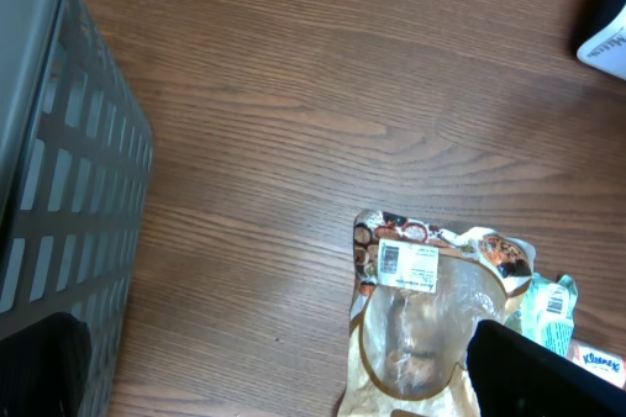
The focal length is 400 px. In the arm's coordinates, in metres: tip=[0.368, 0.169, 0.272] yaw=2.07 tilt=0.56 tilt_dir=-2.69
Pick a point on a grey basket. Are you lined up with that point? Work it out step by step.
Grey basket: at (17, 146)
Going straight down, the gripper lands at: (265, 263)
Offset right in the image ≈ -0.067 m
Offset up in the image ≈ 0.047 m
Image right, in the arm's axes = (cos(yaw), sin(yaw)) = (cos(2.07), sin(2.07)) = (-0.479, 0.878)
Image up, in the arm's axes = (-sin(yaw), cos(yaw)) = (-0.878, -0.479)
Move = offset right × image right + offset up × image up = -0.067 × (-0.479, 0.878) + 0.047 × (-0.878, -0.479) = (-0.009, -0.081) m
Goal = tip + move = (0.368, 0.169) + (-0.009, -0.081) = (0.359, 0.088) m
Distance to move = √((-0.009)² + (-0.081)²) = 0.081 m
Lined up (within 0.02 m)? 0.081 ≥ 0.02, so no
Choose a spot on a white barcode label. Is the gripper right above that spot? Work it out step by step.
White barcode label: at (406, 258)
Going straight down, the gripper lands at: (265, 263)
Offset right in the image ≈ 0.119 m
Offset up in the image ≈ 0.008 m
Image right, in the arm's axes = (cos(yaw), sin(yaw)) = (cos(2.07), sin(2.07)) = (-0.479, 0.878)
Image up, in the arm's axes = (-sin(yaw), cos(yaw)) = (-0.878, -0.479)
Move = offset right × image right + offset up × image up = 0.119 × (-0.479, 0.878) + 0.008 × (-0.878, -0.479) = (-0.064, 0.101) m
Goal = tip + move = (0.368, 0.169) + (-0.064, 0.101) = (0.304, 0.270) m
Distance to move = √((-0.064)² + 0.101²) = 0.120 m
Lined up (within 0.02 m)? 0.120 ≥ 0.02, so no
